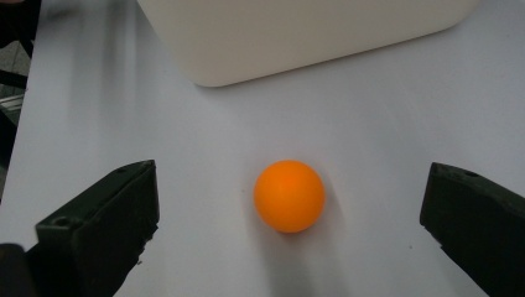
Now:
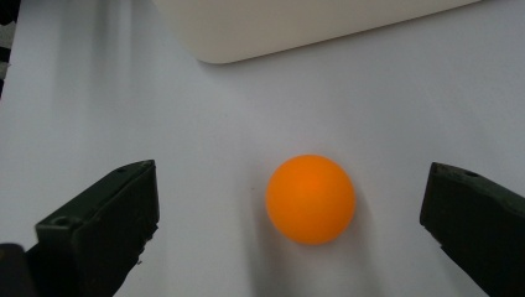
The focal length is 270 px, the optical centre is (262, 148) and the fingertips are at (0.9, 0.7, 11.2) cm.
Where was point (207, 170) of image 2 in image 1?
[204, 176]
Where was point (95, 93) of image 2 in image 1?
[105, 110]
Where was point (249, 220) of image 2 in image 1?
[240, 219]
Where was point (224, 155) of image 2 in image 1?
[218, 163]
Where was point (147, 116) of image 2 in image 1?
[152, 131]
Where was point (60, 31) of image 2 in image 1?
[73, 60]
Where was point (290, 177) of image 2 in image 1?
[273, 178]
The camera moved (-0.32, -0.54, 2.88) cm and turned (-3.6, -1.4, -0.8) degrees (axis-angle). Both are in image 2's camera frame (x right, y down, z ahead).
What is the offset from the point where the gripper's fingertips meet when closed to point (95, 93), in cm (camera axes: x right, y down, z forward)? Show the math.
In image 1: (105, 110)
Lens distortion: small
With the camera's turn undone = (105, 110) rotated by (3.6, 1.4, 0.8) degrees = (113, 91)
Shift in x = 113 - 95 = 18 px
Pixels from centre = 113 - 262 = -149 px
Depth = (focal length * move right - pixels from centre * move ahead) / shift = (270 * (-0.32) - (-149) * 2.88) / 18 = (-86.4 - (-429.12)) / 18 = 342.72 / 18 = 19.0 cm
Right of the camera = (x - centre x) * depth / focal length = (95 - 262) * 19.0 / 270 = -11.8 cm
Down from the camera = (y - centre y) * depth / focal length = (93 - 148) * 19.0 / 270 = -3.9 cm
Offset = (right, down, depth) - fingertips = (-11.8, -3.9, 19.0) - (0.9, 0.7, 11.2) = (-12.7, -4.6, 7.8) cm
Is that point where the fingertips would close? no
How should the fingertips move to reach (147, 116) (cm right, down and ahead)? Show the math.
In image 1: (152, 131)
Lens distortion: small
With the camera's turn undone = (152, 131) rotated by (3.6, 1.4, 0.8) degrees = (159, 113)
Shift in x = 159 - 147 = 12 px
Pixels from centre = 159 - 262 = -103 px
Depth = (focal length * move right - pixels from centre * move ahead) / shift = (270 * (-0.32) - (-103) * 2.88) / 12 = (-86.4 - (-296.64)) / 12 = 210.24 / 12 = 17.5 cm
Right of the camera = (x - centre x) * depth / focal length = (147 - 262) * 17.5 / 270 = -7.5 cm
Down from the camera = (y - centre y) * depth / focal length = (116 - 148) * 17.5 / 270 = -2.1 cm
Offset = (right, down, depth) - fingertips = (-7.5, -2.1, 17.5) - (0.9, 0.7, 11.2) = (-8.4, -2.8, 6.3) cm
Is that point where the fingertips would close? no
